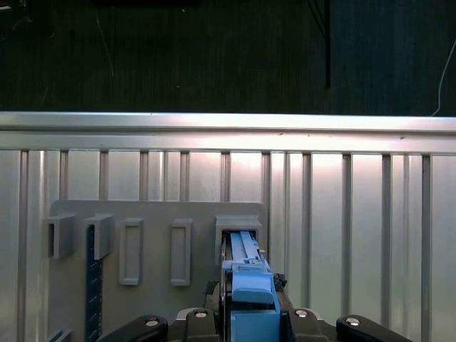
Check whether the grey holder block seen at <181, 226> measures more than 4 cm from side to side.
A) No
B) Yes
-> A
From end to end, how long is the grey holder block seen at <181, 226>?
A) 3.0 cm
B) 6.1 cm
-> B
